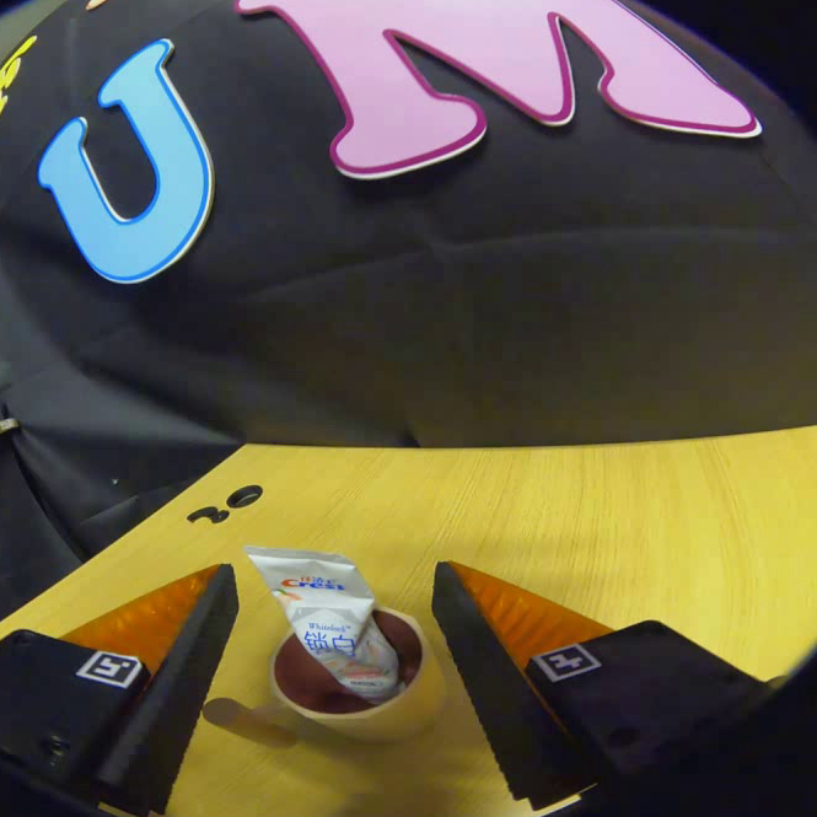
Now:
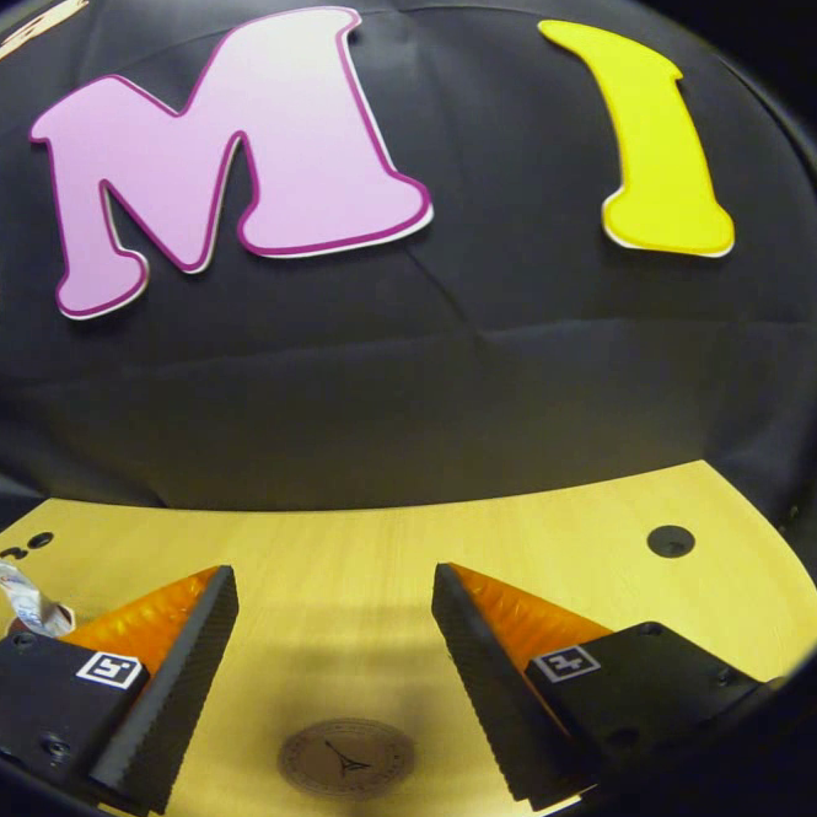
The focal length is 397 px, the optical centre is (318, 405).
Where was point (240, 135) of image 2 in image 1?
[556, 16]
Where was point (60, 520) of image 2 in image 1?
[269, 469]
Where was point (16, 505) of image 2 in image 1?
[203, 456]
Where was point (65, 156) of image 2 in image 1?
[312, 15]
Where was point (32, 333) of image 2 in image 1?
[273, 215]
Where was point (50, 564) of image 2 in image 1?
[266, 524]
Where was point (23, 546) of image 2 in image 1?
[221, 504]
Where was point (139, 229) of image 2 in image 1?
[463, 76]
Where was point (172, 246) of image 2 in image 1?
[520, 94]
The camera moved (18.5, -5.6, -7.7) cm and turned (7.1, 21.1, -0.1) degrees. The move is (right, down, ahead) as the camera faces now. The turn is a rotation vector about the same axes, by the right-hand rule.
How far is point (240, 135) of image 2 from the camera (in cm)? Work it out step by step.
In image 1: (556, 16)
Lens distortion: too large to triangulate
Estimated depth: about 23.9 cm
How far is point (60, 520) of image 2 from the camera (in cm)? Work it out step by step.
In image 1: (269, 469)
Lens distortion: too large to triangulate
Estimated depth: about 58.3 cm
